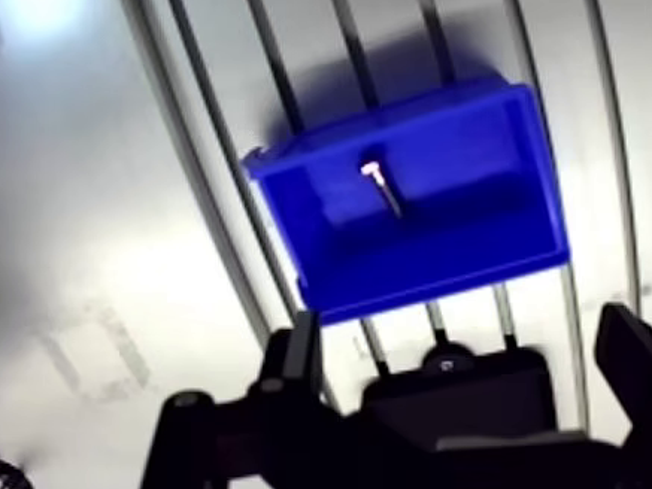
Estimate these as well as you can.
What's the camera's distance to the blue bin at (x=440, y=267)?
Maybe 33.0 cm.
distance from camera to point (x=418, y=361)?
About 42.5 cm from the camera.
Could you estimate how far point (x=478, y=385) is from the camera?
Somewhere near 42.1 cm.
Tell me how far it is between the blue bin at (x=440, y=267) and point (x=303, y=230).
About 9.1 cm, straight-line.
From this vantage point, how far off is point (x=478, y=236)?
It's 34.2 cm away.
